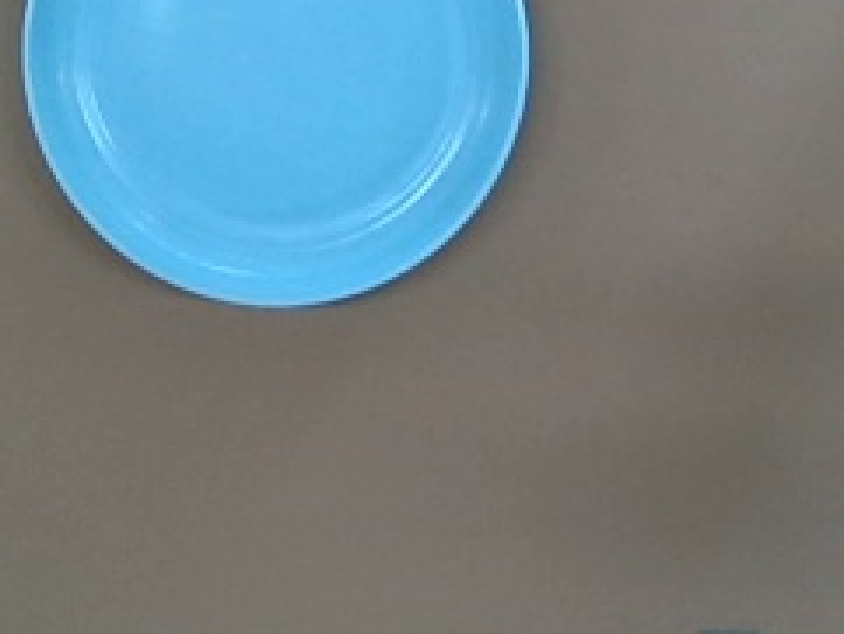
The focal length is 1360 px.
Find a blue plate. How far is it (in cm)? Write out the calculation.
Position in the image: (271, 47)
Endpoints: (22, 52), (527, 52)
Size in pixels = 527 - 22 = 505 px
Real size: about 20.0 cm
Distance = focal length * real size / size in pixels = 1360 * 20.0 / 505 = 53.9 cm
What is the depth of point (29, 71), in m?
0.534
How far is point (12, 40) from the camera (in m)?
0.552
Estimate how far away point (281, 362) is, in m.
0.576
